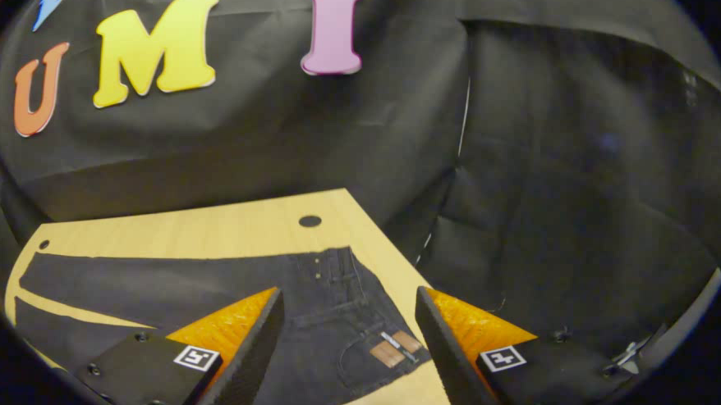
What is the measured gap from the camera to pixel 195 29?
42.0 centimetres

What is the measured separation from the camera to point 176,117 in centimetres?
50.7

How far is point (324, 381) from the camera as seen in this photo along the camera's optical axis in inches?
9.85

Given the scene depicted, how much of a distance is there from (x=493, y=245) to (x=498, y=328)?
90.7 cm

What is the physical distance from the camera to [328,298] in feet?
1.253

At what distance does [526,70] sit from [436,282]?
101.7cm

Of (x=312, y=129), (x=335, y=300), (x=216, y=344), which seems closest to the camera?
(x=216, y=344)

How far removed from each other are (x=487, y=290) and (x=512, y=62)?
3.115ft

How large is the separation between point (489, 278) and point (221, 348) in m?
1.043

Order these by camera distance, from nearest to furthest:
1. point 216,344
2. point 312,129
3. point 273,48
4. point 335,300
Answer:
point 216,344 → point 335,300 → point 273,48 → point 312,129

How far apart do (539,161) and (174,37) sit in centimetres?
111.0

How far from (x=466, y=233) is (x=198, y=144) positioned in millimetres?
956

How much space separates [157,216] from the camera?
569 millimetres

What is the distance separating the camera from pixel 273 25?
500 millimetres

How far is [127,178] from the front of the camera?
513 millimetres

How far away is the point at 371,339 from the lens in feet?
1.038

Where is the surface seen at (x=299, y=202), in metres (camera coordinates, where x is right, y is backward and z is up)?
(-0.164, -0.695, -0.003)

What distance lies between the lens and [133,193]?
537mm

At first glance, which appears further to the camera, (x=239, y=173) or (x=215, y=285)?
(x=239, y=173)

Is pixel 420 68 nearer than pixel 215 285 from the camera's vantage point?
No

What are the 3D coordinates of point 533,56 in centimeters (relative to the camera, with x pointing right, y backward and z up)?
(54.3, -56.2, 49.6)

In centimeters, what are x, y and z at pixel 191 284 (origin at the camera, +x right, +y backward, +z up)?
(-29.4, -37.8, -17.0)
